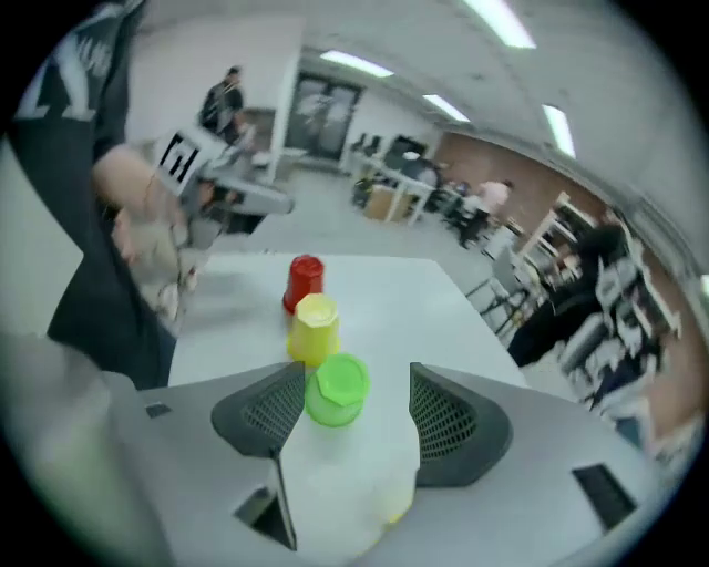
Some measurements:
nearer the camera, the spot at (418, 227) or the yellow cup: The yellow cup
excess range of the spot at (453, 140) relative to the spot at (235, 292): 3.4 m
